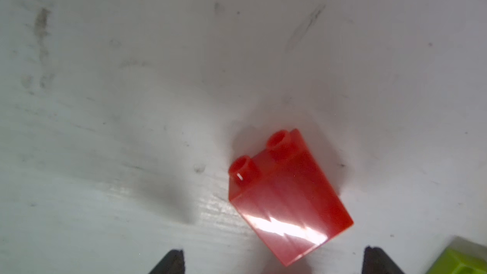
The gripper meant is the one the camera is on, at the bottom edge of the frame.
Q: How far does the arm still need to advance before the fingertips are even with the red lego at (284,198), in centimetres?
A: About 0.8 centimetres
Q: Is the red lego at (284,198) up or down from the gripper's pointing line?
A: Up
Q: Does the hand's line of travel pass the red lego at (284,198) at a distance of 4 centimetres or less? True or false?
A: True
